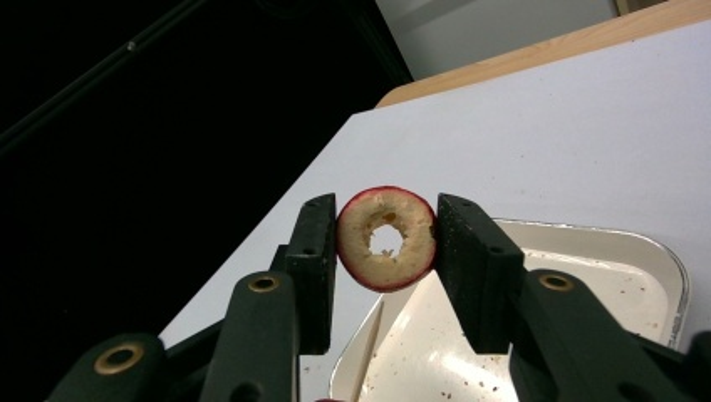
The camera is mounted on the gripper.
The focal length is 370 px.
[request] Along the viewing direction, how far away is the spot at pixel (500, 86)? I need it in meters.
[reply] Its depth is about 0.387 meters.
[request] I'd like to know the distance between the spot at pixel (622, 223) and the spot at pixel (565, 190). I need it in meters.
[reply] Looks like 0.045 meters.
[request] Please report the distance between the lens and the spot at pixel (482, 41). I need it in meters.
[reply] It's 1.457 meters away.
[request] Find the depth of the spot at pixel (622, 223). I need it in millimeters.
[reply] Roughly 198 millimeters from the viewpoint.
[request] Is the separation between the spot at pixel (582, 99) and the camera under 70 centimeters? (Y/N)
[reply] Y
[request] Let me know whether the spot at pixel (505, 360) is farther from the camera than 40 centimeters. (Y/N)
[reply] N
